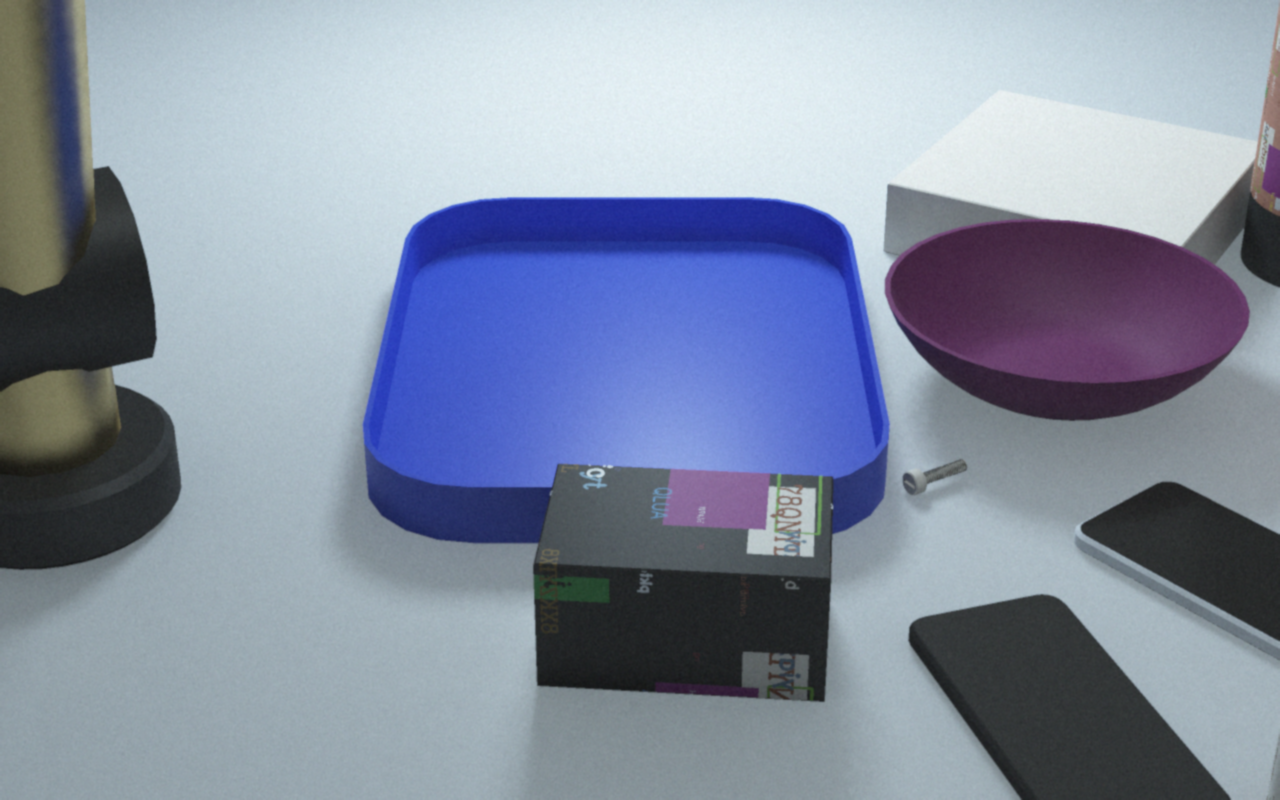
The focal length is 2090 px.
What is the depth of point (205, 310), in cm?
110.8
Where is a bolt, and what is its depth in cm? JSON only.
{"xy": [921, 479], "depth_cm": 94.3}
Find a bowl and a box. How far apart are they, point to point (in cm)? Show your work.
Bowl: at (1065, 315), depth: about 108.3 cm
Box: at (1075, 176), depth: about 115.4 cm
Gap across the image: about 8.2 cm
Depth gap = 115.4 - 108.3 = 7.1 cm
Straight-line distance = sqrt(gap across the image^2 + depth gap^2) = sqrt(8.2^2 + 7.1^2) = 10.8 cm
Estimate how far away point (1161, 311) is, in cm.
106.2
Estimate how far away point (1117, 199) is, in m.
1.127
